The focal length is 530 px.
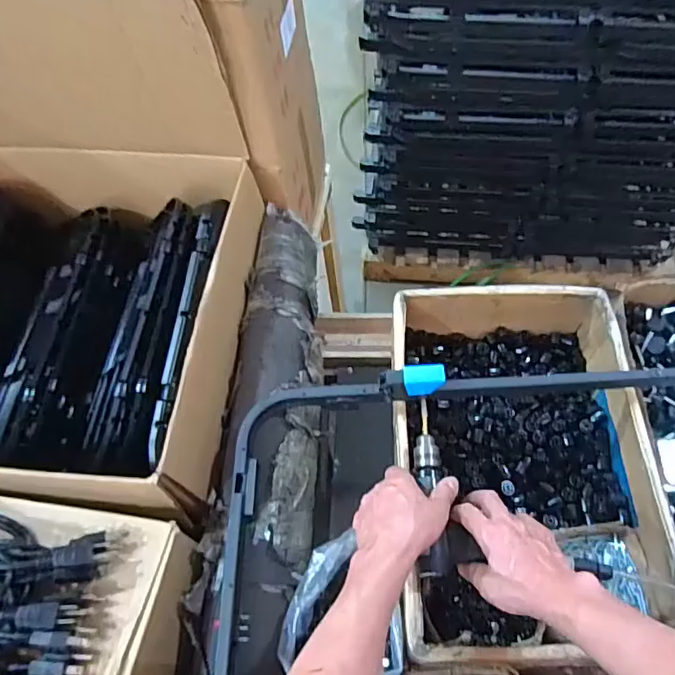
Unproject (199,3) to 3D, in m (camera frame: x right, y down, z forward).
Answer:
(-0.164, -0.406, 0.699)

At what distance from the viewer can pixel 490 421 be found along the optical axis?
0.81m

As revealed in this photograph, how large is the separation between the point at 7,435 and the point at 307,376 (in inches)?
16.57

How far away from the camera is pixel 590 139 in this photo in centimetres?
134.8

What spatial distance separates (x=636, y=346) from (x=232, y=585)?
0.72 metres

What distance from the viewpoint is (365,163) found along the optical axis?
164.5 centimetres

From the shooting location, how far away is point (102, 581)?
1.957 ft

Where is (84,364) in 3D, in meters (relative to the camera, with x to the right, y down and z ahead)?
(-0.384, 0.045, 0.866)

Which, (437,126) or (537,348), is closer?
(537,348)

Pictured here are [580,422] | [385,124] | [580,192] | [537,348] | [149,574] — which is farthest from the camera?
[580,192]

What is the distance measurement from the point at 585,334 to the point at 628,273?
1073 mm

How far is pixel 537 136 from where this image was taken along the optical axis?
55.69 inches

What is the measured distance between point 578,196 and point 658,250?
354 millimetres

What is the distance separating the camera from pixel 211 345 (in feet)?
2.42

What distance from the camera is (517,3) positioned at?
113.5 cm

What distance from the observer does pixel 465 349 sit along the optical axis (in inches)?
35.51

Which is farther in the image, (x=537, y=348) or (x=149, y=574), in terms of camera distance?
(x=537, y=348)

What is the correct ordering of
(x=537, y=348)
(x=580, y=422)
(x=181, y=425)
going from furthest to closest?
(x=537, y=348)
(x=580, y=422)
(x=181, y=425)

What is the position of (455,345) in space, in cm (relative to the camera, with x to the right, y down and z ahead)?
(20.7, 1.5, 90.7)

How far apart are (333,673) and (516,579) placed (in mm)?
210

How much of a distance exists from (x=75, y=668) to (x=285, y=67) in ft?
2.79

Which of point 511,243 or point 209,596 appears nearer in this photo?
point 209,596

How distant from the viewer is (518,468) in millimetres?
778
